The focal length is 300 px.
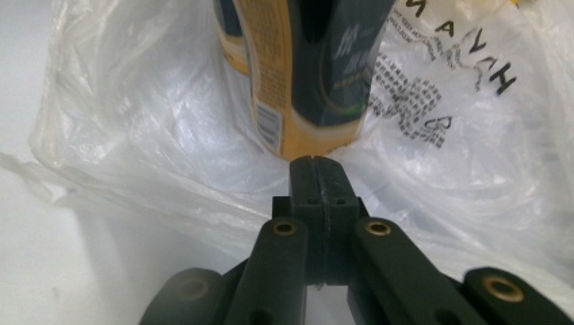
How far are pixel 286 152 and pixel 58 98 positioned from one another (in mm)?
158

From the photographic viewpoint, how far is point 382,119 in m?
0.163

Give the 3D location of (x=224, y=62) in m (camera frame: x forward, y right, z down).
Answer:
(0.185, -0.039, -0.063)

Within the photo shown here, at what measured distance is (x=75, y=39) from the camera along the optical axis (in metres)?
0.202

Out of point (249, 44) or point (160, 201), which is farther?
point (160, 201)

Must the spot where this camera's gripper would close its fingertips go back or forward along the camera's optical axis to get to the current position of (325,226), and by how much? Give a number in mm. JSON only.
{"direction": "back", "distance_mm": 34}

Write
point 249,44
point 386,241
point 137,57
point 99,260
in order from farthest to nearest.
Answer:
point 137,57, point 99,260, point 249,44, point 386,241

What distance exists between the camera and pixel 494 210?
0.475 ft

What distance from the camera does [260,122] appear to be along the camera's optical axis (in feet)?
0.458

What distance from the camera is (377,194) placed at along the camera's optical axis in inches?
5.94

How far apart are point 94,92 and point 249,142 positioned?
0.108 meters

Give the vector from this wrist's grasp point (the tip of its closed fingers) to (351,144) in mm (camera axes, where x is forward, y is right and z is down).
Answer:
(40, 25, -16)

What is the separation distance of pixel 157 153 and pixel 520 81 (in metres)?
0.215

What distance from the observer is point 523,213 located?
0.145 metres

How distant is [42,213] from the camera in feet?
0.521

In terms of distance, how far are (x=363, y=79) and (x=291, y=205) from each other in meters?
0.059

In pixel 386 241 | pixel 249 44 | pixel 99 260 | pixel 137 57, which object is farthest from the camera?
pixel 137 57

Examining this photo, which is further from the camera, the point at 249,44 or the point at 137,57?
the point at 137,57

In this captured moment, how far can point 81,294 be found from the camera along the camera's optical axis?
141 mm

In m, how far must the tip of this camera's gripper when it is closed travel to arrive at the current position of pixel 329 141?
0.025

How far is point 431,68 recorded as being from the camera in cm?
17.4

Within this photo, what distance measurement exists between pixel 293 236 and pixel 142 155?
13.0cm

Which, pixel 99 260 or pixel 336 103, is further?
pixel 99 260

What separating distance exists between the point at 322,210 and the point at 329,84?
0.155 ft

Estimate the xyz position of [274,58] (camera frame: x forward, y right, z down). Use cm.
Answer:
(9.8, -0.4, -3.4)

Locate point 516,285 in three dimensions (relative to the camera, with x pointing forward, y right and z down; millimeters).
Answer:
(55, 43, 23)

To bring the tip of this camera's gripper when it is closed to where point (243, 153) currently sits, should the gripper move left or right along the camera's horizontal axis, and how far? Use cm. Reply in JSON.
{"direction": "left", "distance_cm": 3.3}
